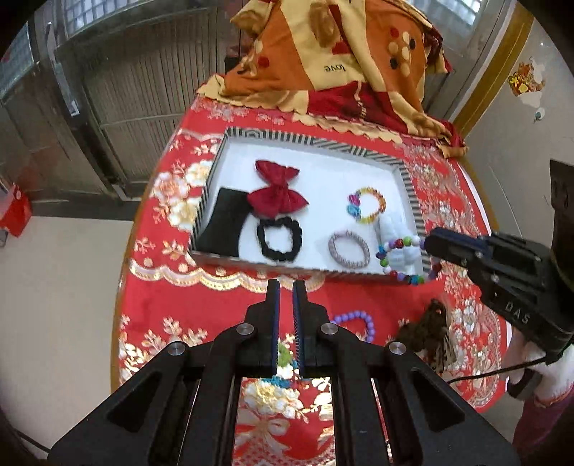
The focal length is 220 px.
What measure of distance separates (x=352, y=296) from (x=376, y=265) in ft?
0.205

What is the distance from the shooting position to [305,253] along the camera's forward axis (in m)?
0.290

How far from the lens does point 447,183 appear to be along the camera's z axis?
426 mm

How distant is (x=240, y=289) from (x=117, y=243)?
1.222 m

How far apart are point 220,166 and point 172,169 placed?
0.081 metres

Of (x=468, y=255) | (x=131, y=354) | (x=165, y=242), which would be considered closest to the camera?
(x=468, y=255)

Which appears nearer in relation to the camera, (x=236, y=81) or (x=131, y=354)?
(x=131, y=354)

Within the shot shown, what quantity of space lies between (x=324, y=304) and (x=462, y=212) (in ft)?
1.343

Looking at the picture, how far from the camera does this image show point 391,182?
0.378m

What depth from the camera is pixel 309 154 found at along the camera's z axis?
374 mm

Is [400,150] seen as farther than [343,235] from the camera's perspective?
Yes

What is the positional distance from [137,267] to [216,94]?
42.1 centimetres

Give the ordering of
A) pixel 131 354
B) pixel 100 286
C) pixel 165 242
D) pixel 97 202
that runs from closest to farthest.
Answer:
pixel 131 354
pixel 165 242
pixel 100 286
pixel 97 202

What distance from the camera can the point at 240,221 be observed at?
283mm

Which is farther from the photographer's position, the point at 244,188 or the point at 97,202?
the point at 97,202

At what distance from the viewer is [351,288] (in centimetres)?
27.9

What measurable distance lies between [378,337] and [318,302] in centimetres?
9.9

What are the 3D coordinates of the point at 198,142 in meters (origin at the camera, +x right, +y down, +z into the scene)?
(-0.156, -0.169, 0.359)

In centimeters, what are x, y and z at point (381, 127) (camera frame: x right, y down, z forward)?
(24.2, -26.6, 46.4)

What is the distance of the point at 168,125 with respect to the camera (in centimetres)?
76.2

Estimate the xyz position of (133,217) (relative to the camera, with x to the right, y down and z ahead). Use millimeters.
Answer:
(-917, -104, 1125)

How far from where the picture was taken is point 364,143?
0.426m

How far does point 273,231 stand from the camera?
0.977 ft
